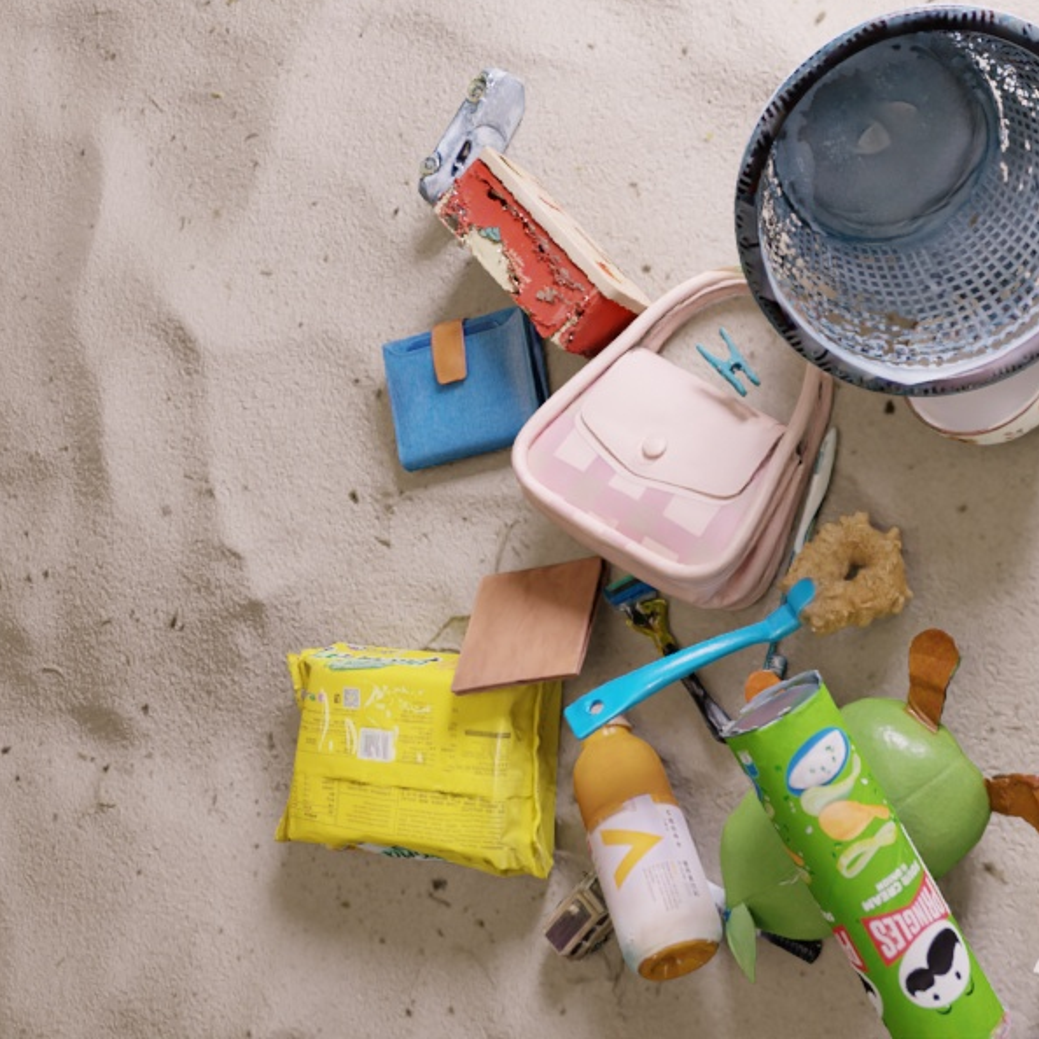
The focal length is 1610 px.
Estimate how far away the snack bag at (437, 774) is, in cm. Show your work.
Opposite edges: (294, 759), (557, 759)
True size ≈ 19.6 cm
Size in pixels = 557 − 294 = 263 px
Depth = focal length × true size / size in pixels = 1610 × 19.6 / 263 = 120.0 cm
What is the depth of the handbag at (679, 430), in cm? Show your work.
Opposite edges: (525, 495), (744, 276)
True size ≈ 21.8 cm
Size in pixels = √((744 − 525)² + (495 − 276)²) = 310 px
Depth = focal length × true size / size in pixels = 1610 × 21.8 / 310 = 113.2 cm
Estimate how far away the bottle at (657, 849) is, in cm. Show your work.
Opposite edges: (601, 725), (685, 975)
True size ≈ 18.0 cm
Size in pixels = √((685 − 601)² + (975 − 725)²) = 264 px
Depth = focal length × true size / size in pixels = 1610 × 18.0 / 264 = 109.8 cm
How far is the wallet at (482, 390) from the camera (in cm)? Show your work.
Opposite edges: (390, 407), (548, 368)
True size ≈ 12.5 cm
Size in pixels = √((548 − 390)² + (407 − 368)²) = 163 px
Depth = focal length × true size / size in pixels = 1610 × 12.5 / 163 = 123.5 cm
